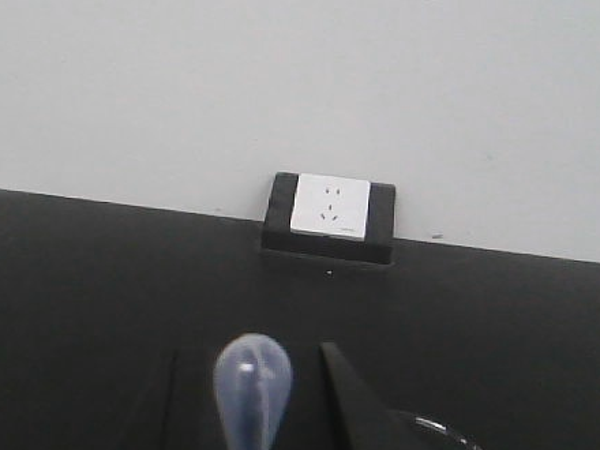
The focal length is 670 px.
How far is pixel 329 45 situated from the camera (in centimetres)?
76.9

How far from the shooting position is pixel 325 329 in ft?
1.990

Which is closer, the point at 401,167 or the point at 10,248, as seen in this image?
the point at 10,248

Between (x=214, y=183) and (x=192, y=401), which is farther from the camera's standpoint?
(x=214, y=183)

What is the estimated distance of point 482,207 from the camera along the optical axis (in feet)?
2.689

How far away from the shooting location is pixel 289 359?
112 mm

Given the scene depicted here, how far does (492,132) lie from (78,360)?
0.520 m

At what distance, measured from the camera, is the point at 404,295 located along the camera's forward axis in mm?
692

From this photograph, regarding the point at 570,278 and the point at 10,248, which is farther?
the point at 570,278

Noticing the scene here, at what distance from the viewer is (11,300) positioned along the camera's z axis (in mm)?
596

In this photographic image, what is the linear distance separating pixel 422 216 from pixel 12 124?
20.77 inches

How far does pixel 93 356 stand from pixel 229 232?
30.4cm

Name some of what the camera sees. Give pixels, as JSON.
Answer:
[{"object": "transparent chemical", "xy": [250, 408]}]

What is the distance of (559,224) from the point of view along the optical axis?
0.817 metres

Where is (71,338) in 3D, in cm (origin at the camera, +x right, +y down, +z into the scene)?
(-18.9, 9.4, 54.6)

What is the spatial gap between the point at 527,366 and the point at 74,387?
0.368m

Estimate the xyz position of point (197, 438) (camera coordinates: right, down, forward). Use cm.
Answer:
(-1.4, 2.8, 8.9)

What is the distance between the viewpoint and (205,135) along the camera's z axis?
0.820m
